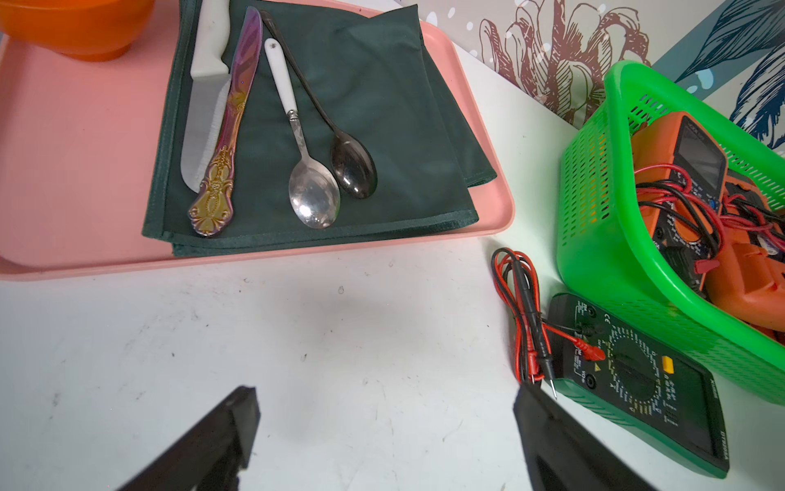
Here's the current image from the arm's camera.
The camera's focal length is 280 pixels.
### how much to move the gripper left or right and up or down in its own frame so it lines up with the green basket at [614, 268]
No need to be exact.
right 7 inches / down 1 inch

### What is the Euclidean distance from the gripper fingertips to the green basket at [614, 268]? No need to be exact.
9 inches

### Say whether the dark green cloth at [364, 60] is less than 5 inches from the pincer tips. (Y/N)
N

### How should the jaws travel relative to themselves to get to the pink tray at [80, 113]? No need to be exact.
left 8 inches / up 3 inches / forward 6 inches

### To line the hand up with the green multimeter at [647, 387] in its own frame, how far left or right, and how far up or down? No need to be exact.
right 8 inches / down 5 inches

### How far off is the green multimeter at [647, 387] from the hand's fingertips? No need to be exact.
10 inches

